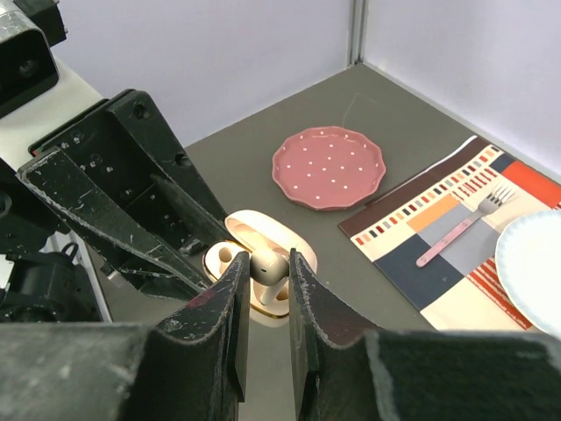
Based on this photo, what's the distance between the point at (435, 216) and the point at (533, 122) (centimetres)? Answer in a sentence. The estimated distance from the point at (533, 122) to the point at (435, 216) is 25.0 cm.
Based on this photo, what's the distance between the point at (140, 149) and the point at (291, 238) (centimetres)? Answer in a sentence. The estimated distance from the point at (291, 238) to the point at (140, 149) is 9.4 cm.
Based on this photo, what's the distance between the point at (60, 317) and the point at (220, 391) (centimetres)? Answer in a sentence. The estimated distance from the point at (220, 391) to the point at (60, 317) is 41.9 cm.
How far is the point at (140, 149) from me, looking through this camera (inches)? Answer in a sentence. The range from the camera to the point at (140, 149) is 7.2 in.
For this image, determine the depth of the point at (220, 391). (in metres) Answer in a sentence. Along the camera's viewing axis, the point at (220, 391) is 0.060 m out.
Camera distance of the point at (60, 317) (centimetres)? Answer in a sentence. In this image, the depth of the point at (60, 317) is roughly 39.0 cm.
